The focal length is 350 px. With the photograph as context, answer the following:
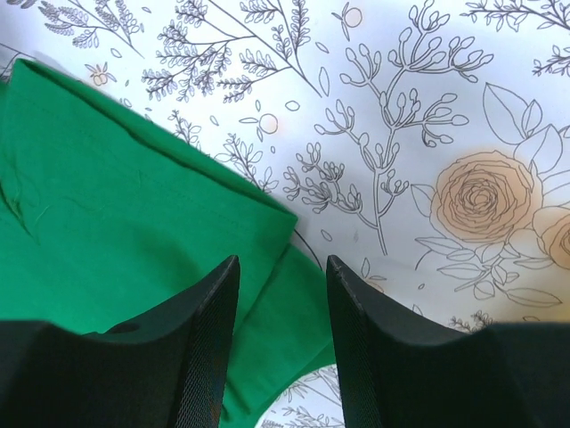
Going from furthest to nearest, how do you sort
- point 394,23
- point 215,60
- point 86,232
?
1. point 86,232
2. point 215,60
3. point 394,23

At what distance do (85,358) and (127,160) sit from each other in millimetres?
158

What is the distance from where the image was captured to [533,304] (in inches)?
5.88

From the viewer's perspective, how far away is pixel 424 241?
15.5cm

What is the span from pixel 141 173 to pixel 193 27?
0.075m

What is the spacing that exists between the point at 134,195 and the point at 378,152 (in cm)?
12.8

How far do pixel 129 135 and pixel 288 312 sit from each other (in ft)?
0.400

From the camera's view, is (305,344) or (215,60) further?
(305,344)

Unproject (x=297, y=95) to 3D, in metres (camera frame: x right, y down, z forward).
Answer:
(0.005, -0.053, 0.152)

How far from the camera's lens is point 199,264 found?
7.41 inches

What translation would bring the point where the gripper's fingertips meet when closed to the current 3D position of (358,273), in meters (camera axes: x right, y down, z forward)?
(0.037, 0.008, 0.021)

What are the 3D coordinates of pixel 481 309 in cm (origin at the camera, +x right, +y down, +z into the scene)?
(8.9, 4.2, 15.7)

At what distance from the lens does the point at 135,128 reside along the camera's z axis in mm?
179

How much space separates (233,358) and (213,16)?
0.177 m

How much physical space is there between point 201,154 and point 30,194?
11.4cm

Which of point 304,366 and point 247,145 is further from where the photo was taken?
point 304,366

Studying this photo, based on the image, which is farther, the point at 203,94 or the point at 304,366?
the point at 304,366

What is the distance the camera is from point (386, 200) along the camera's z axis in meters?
0.155

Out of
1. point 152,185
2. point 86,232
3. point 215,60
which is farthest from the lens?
point 86,232

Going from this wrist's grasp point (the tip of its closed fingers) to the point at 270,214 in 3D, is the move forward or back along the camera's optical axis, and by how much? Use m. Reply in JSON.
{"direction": "forward", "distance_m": 0.019}

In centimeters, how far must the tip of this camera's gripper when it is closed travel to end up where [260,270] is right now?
3.3

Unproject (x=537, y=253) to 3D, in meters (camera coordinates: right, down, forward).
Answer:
(0.104, 0.015, 0.143)

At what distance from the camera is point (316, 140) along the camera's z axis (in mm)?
156

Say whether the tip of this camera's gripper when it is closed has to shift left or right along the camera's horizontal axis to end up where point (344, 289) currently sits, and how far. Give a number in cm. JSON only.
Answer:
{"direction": "right", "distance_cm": 1.9}

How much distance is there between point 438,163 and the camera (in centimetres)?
14.4

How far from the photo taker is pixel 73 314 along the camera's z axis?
0.796 feet

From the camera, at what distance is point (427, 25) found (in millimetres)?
130
